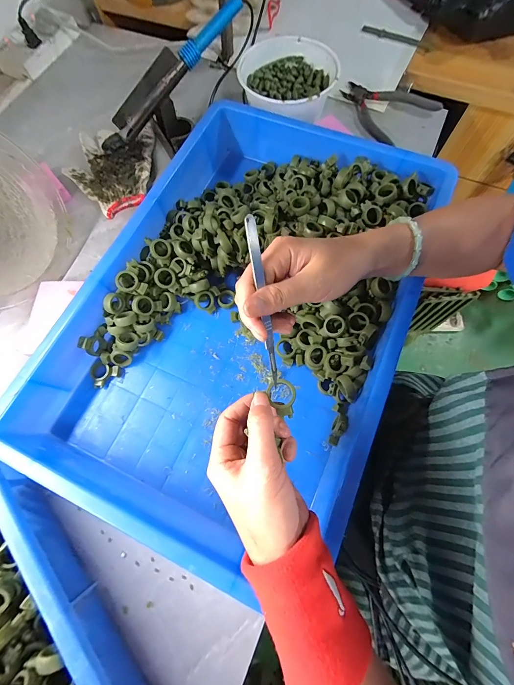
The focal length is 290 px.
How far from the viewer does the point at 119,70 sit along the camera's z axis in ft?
2.123

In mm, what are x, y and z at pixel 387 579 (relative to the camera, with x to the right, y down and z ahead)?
(152, 276, 338)

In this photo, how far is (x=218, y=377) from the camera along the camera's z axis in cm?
38.7

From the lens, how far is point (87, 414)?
37.9 cm

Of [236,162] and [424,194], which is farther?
[236,162]

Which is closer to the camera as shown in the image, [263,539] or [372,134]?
[263,539]

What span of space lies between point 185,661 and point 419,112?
881mm

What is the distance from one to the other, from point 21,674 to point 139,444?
0.656 ft

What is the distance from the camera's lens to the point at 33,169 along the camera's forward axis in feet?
1.265

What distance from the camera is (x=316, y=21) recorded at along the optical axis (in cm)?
66.8

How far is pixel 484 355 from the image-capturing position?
3.787 feet

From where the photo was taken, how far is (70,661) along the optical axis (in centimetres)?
24.2

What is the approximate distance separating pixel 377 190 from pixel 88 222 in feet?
1.501

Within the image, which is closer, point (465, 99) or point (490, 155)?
point (465, 99)

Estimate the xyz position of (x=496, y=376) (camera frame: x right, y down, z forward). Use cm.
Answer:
(20.5, 3.0, 24.8)

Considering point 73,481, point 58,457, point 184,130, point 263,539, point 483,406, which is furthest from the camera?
point 184,130

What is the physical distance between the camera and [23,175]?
0.386 m

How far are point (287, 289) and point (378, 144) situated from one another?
0.337 meters

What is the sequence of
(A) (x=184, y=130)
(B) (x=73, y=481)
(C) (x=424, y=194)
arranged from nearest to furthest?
(B) (x=73, y=481) → (C) (x=424, y=194) → (A) (x=184, y=130)

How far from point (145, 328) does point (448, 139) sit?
778 millimetres

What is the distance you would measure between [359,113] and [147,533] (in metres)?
0.732

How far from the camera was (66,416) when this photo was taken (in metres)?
0.382

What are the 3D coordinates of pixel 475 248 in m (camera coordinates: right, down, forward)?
(0.220, -0.094, 0.292)
